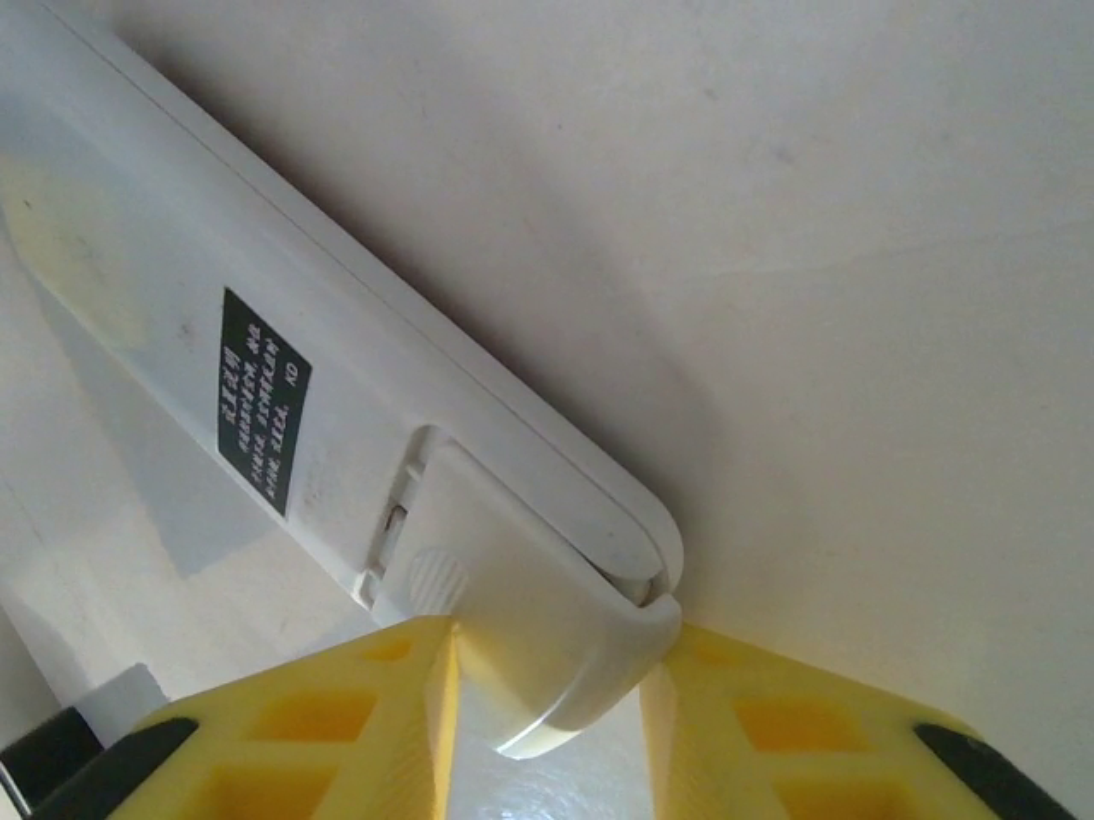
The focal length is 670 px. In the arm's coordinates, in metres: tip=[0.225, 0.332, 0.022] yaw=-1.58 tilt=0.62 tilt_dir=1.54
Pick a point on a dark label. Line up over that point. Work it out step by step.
Dark label: pixel (262, 402)
Going straight down, the gripper lands at: (553, 649)
Offset right in the image ≈ -0.043 m
Offset up in the image ≈ 0.031 m
Image right, in the arm's axes = (cos(yaw), sin(yaw)) = (cos(-1.58), sin(-1.58)) = (-0.009, -1.000)
Image up, in the arm's axes = (-sin(yaw), cos(yaw)) = (1.000, -0.009)
Move = offset right × image right + offset up × image up = -0.043 × (-0.009, -1.000) + 0.031 × (1.000, -0.009) = (0.031, 0.043) m
New position = tip + move = (0.225, 0.332) + (0.031, 0.043) = (0.256, 0.375) m
Distance to move = √(0.031² + 0.043²) = 0.053 m
Lined up to begin with (within 0.02 m)? 0.053 ≥ 0.02, so no
